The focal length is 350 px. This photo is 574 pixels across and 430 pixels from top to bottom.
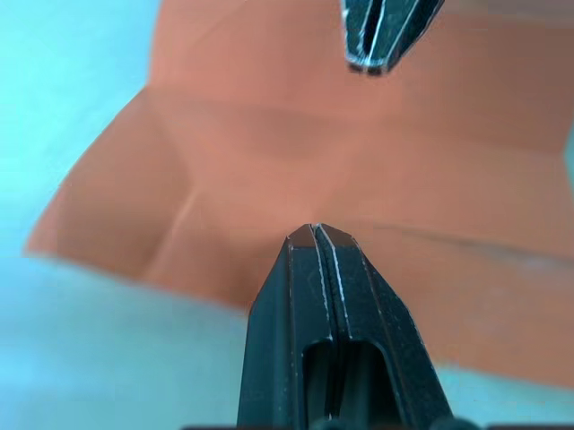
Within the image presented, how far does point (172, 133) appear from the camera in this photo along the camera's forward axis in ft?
0.388

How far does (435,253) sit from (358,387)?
0.053 m

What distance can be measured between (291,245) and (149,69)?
0.338ft

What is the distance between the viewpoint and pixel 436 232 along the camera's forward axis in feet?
0.336

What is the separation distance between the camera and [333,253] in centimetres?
7.4

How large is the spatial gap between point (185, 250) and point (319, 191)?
0.044 meters

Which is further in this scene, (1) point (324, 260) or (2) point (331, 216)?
(2) point (331, 216)

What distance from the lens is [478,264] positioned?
97mm

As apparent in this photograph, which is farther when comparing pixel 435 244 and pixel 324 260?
pixel 435 244

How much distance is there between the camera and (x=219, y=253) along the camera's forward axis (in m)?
0.099

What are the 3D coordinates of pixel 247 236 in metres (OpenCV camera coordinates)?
(-0.012, 0.006, 0.103)

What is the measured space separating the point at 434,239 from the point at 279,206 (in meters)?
0.046

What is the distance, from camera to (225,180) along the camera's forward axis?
0.367ft

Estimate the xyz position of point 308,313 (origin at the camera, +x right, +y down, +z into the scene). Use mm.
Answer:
(4, 17, 61)

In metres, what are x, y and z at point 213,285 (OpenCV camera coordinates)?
(-0.020, 0.019, 0.095)

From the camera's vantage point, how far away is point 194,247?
100 millimetres

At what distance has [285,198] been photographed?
11.0 centimetres

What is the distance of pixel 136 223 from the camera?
0.334 ft

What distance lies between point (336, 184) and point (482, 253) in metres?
0.046

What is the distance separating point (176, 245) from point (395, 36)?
7.7cm
